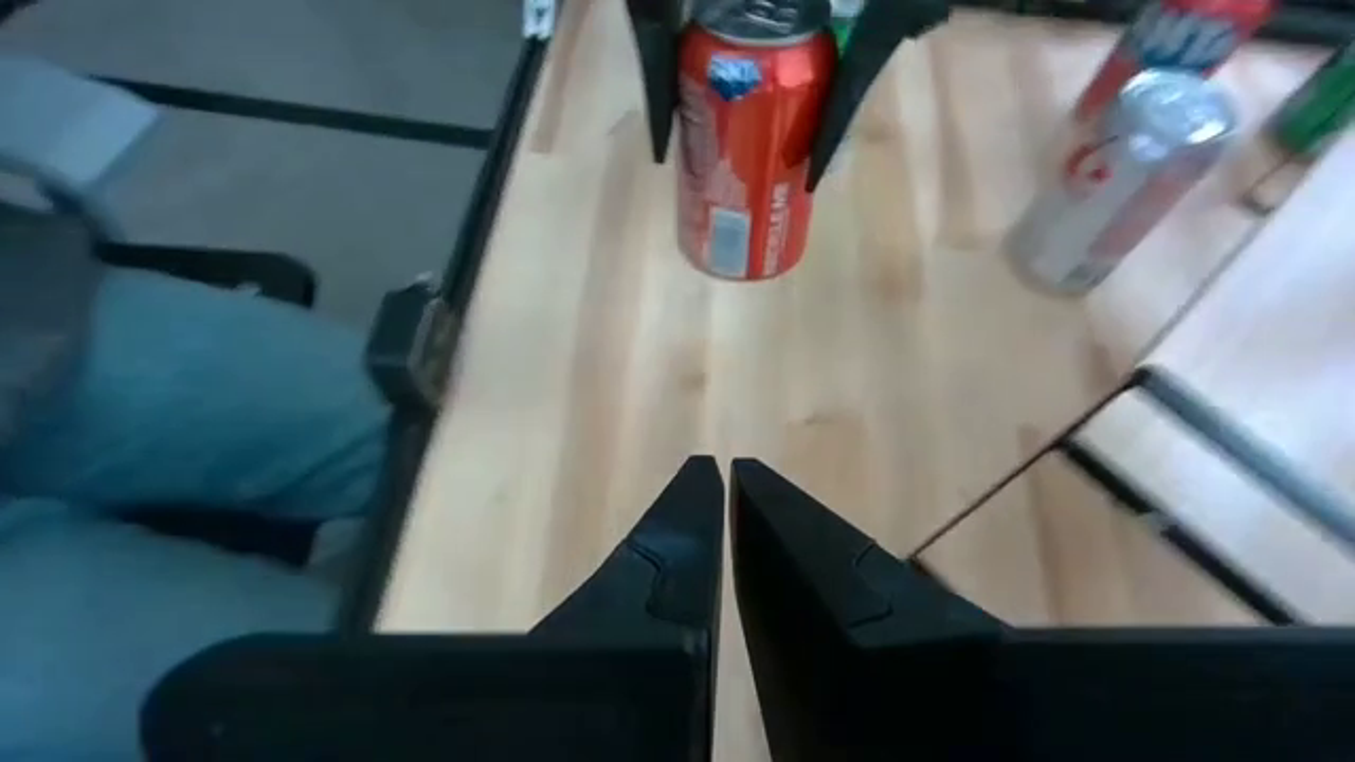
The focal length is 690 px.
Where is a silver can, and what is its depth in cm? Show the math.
Position in the image: (1146, 155)
Endpoints: (1078, 140), (1161, 219)
Apparent size = sqrt((1161 - 1078)^2 + (219 - 140)^2) = 115 px
Physical size ≈ 6.2 cm
Distance = focal length * physical size / apparent size = 690 * 6.2 / 115 = 37.2 cm
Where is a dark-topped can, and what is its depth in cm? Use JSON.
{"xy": [759, 51], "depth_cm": 24.7}
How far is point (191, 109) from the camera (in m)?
1.661
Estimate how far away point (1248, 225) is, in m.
0.482
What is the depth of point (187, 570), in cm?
50.3
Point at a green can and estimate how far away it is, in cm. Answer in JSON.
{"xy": [1309, 119], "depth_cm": 50.1}
